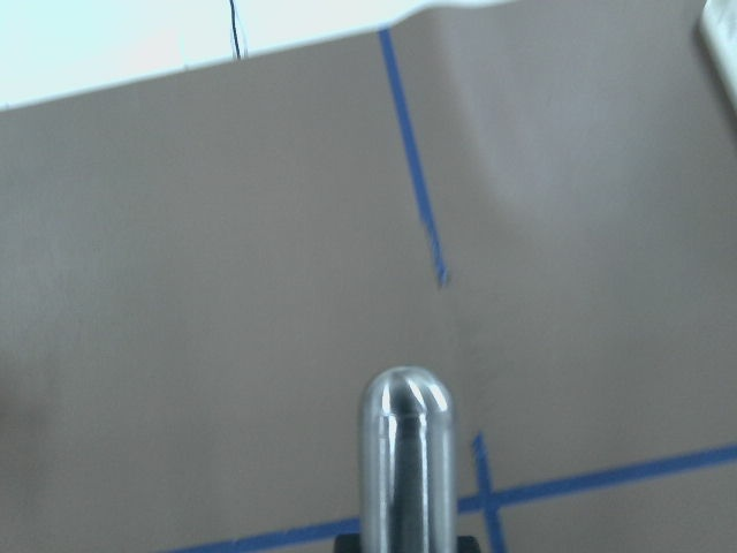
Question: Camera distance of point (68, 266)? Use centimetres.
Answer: 43.7 centimetres

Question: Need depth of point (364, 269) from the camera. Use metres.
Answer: 0.413 metres

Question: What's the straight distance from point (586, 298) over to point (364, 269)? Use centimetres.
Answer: 16.4 centimetres

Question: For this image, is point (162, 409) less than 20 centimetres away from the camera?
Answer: no

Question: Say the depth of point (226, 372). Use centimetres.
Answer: 39.2 centimetres

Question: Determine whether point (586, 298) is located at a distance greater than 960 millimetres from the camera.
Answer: no

